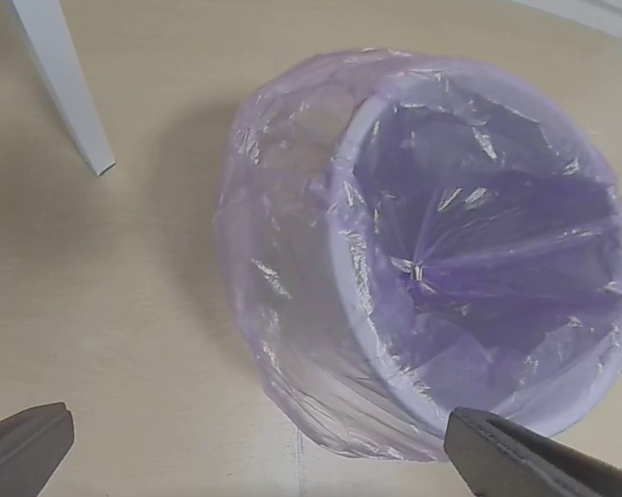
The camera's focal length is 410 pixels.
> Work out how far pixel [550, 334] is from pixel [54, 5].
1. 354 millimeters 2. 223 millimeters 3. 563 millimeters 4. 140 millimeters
1. 354 millimeters
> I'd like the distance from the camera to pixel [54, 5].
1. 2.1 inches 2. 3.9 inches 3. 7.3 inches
3. 7.3 inches
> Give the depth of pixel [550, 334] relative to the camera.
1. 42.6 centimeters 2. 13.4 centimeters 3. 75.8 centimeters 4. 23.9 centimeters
4. 23.9 centimeters
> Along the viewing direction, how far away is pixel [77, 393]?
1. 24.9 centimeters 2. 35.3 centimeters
2. 35.3 centimeters
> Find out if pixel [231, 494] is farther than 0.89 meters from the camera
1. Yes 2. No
2. No
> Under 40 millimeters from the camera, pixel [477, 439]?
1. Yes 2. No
2. No
